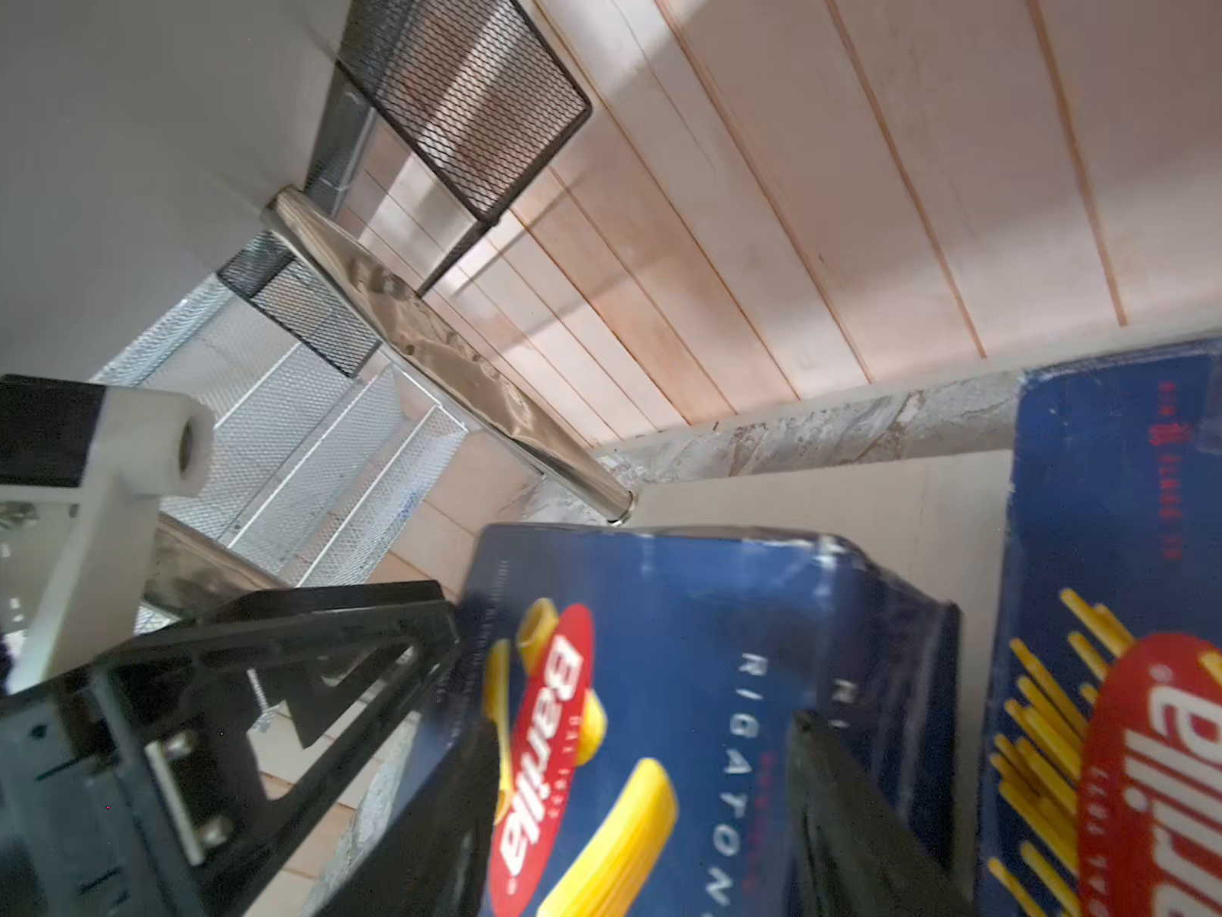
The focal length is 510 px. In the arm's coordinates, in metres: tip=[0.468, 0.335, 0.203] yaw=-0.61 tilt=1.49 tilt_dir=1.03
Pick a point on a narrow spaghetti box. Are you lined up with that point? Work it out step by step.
Narrow spaghetti box: pixel (1191, 781)
Going straight down, the gripper lands at: (727, 806)
Gap right in the picture ~ 0.074 m
Gap up in the picture ~ -0.004 m
Picture right, in the arm's axes = (cos(yaw), sin(yaw)) = (cos(-0.61), sin(-0.61)) = (0.820, -0.573)
Picture up, in the arm's axes = (-sin(yaw), cos(yaw)) = (0.573, 0.820)
Move = gap right * picture right + gap up * picture up = 0.074 * (0.820, -0.573) + (-0.004) * (0.573, 0.820) = (0.058, -0.046) m
Target = tip + move = (0.468, 0.335) + (0.058, -0.046) = (0.526, 0.289) m
Length of the move = sqrt(0.058**2 + (-0.046)**2) = 0.074 m
Lined up (within 0.02 m)? 0.074 >= 0.02, so no
